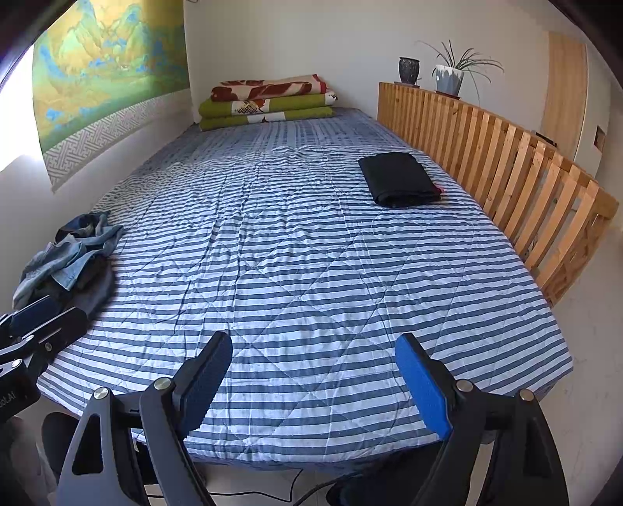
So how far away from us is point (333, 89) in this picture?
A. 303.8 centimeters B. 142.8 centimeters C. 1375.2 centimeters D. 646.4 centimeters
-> B. 142.8 centimeters
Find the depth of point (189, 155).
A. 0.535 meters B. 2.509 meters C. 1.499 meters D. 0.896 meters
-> D. 0.896 meters
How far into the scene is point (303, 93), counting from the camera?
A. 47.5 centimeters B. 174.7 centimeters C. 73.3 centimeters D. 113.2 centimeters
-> D. 113.2 centimeters
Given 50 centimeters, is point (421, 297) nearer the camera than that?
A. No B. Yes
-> B. Yes
